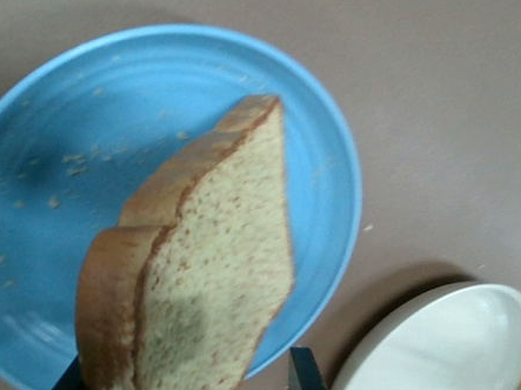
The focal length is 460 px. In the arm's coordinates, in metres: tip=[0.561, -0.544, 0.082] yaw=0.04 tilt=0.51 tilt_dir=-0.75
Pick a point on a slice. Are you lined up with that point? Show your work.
Slice: pixel (199, 297)
Where the gripper would land: (196, 367)
Gap right in the picture ≈ 0.004 m
Gap up in the picture ≈ 0.028 m
Picture right, in the arm's axes = (cos(yaw), sin(yaw)) = (cos(0.04), sin(0.04)) = (0.999, 0.040)
Picture up, in the arm's axes = (-sin(yaw), cos(yaw)) = (-0.040, 0.999)
Move = gap right × picture right + gap up × picture up = 0.004 × (0.999, 0.040) + 0.028 × (-0.040, 0.999) = (0.003, 0.028) m
Target = tip + move = (0.561, -0.544) + (0.003, 0.028) = (0.564, -0.516) m
Distance to move = √(0.003² + 0.028²) = 0.028 m
Lined up (within 0.02 m)? 0.028 ≥ 0.02, so no
